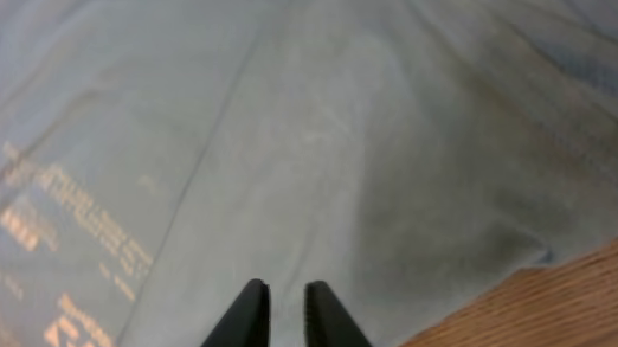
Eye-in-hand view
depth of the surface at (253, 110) Estimated at 17.3 centimeters.
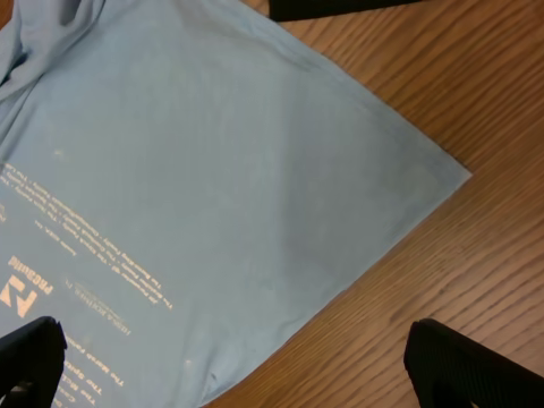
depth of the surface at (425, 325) Estimated at 9.2 centimeters.
